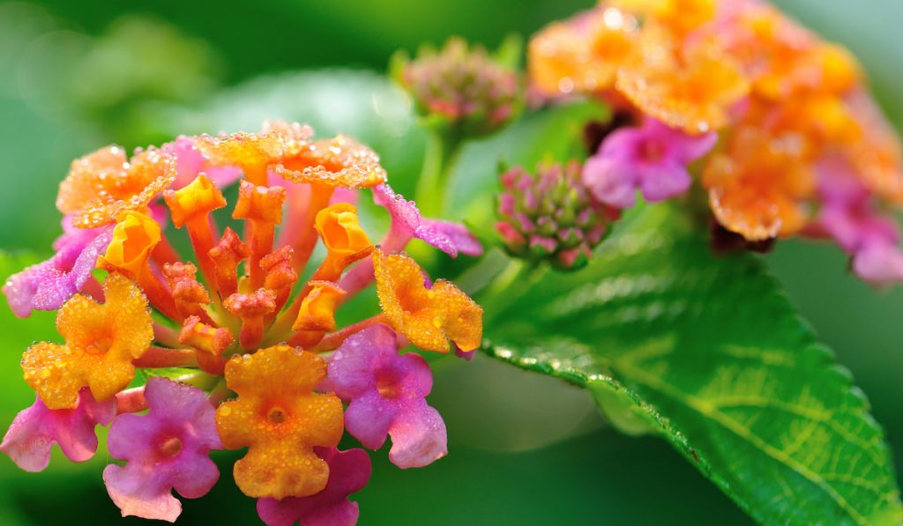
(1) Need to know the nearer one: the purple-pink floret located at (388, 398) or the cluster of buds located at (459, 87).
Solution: The purple-pink floret is nearer.
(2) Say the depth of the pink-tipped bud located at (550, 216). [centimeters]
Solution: Its depth is about 11.4 centimeters.
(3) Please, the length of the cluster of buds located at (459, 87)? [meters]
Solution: Estimated 0.011 meters.
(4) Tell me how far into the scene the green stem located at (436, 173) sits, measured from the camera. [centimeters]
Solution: Looks like 12.9 centimeters.
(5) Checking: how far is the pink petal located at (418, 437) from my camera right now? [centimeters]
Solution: About 9.4 centimeters from the camera.
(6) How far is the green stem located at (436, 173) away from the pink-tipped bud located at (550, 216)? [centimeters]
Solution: Around 1.8 centimeters, point to point.
